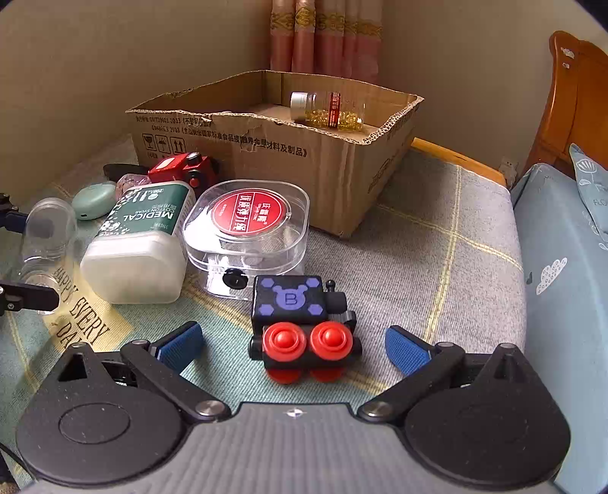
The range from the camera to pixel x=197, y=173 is 0.189 m.
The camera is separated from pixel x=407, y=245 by 0.205 m.
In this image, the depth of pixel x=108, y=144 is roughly 0.356 m.
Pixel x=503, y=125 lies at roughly 0.859 m from the camera.
